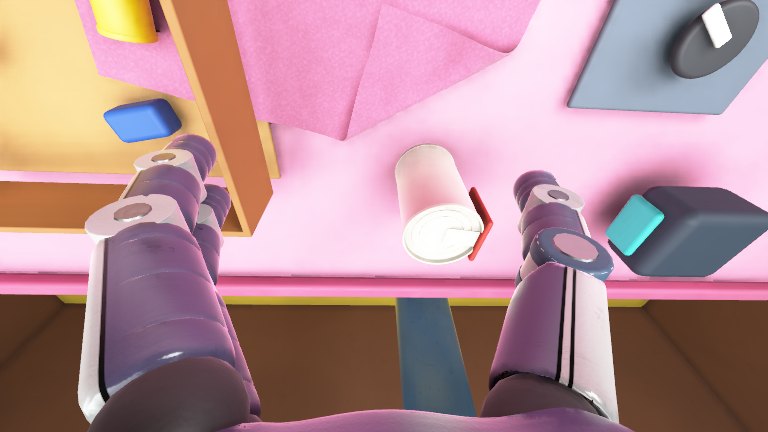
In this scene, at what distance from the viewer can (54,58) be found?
0.618ft

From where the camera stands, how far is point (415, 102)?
0.212 metres

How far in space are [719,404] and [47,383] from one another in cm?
330.8

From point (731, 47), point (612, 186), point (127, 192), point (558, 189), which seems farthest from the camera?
point (612, 186)

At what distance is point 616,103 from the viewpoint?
215 mm

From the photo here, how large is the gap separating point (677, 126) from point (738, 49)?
7.1 cm

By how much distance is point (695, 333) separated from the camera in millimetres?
1531

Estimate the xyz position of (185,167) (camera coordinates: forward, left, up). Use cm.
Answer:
(9.1, 6.5, 1.6)

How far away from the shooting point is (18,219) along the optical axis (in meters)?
0.189

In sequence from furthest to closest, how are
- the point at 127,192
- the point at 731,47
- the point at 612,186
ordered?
the point at 612,186 → the point at 731,47 → the point at 127,192

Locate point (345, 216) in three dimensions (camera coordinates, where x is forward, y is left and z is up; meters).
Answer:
(0.291, 0.040, -0.001)

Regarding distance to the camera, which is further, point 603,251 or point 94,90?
point 94,90

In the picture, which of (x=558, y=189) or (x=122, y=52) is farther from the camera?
(x=122, y=52)

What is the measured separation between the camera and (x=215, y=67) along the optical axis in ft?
0.472

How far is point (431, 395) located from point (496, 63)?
645 mm

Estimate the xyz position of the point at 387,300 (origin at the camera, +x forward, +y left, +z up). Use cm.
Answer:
(171.0, -2.2, -52.2)

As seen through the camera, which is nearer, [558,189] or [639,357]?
[558,189]

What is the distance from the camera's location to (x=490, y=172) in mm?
262

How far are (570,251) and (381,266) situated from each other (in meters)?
0.276

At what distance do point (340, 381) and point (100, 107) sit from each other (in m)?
1.495

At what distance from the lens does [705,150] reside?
0.253 meters

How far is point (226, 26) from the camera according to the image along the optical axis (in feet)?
0.505

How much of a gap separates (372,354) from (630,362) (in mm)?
1440
